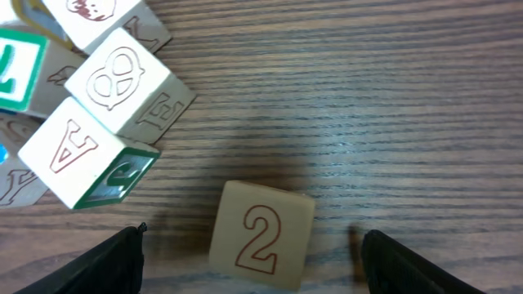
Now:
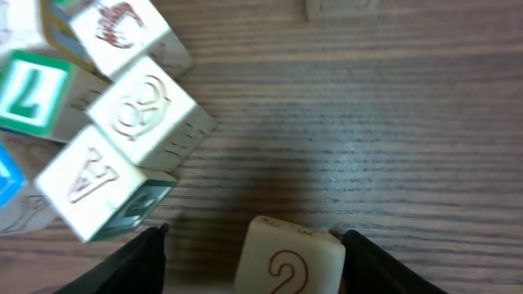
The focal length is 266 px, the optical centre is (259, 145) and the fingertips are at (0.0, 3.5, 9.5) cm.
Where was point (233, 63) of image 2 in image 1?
[209, 35]
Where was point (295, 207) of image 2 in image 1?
[272, 173]
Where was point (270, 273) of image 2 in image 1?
[246, 226]
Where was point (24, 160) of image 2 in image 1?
[4, 136]
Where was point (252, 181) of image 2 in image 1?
[231, 149]
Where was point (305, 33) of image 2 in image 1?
[279, 3]
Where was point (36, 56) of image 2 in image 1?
[8, 32]
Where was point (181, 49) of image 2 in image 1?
[155, 22]
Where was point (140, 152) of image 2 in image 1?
[118, 121]
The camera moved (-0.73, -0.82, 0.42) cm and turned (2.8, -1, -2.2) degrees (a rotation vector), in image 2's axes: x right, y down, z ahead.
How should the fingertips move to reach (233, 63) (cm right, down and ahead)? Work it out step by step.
Same point in image 1: (209, 35)
Lens distortion: small
Without the rotation = (209, 35) rotated by (-2.8, 1, 2.2) degrees = (219, 49)
Shift in x = 219 - 233 = -14 px
Pixels from centre = 219 - 259 = -40 px
Depth = (focal length · move right - pixels from centre · move ahead) / shift = (266 · (-0.73) - (-40) · 0.42) / (-14) = (-194.18 - (-16.8)) / (-14) = -177.38 / (-14) = 12.7 cm
Right of the camera = (x - centre x) · depth / focal length = (233 - 259) · 12.7 / 266 = -1.2 cm
Down from the camera = (y - centre y) · depth / focal length = (63 - 145) · 12.7 / 266 = -3.9 cm
From the fingertips = (right, down, depth) - fingertips = (-1.2, -3.9, 12.7) - (0.0, 3.5, 9.5) = (-1.2, -7.4, 3.2) cm
Would the fingertips close on that exact spot? no
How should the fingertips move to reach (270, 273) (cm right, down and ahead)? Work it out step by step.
Same point in image 1: (246, 226)
Lens distortion: small
Without the rotation = (246, 226) rotated by (-2.8, 1, 2.2) degrees = (247, 240)
Shift in y = 240 - 273 = -33 px
Pixels from centre = 240 - 145 = 95 px
Depth = (focal length · move down - pixels from centre · move ahead) / shift = (266 · (-0.82) - 95 · 0.42) / (-33) = (-218.12 - 39.9) / (-33) = -258.02 / (-33) = 7.8 cm
Right of the camera = (x - centre x) · depth / focal length = (270 - 259) · 7.8 / 266 = 0.3 cm
Down from the camera = (y - centre y) · depth / focal length = (273 - 145) · 7.8 / 266 = 3.8 cm
From the fingertips = (right, down, depth) - fingertips = (0.3, 3.8, 7.8) - (0.0, 3.5, 9.5) = (0.3, 0.3, -1.7) cm
Would the fingertips close on that exact spot? yes
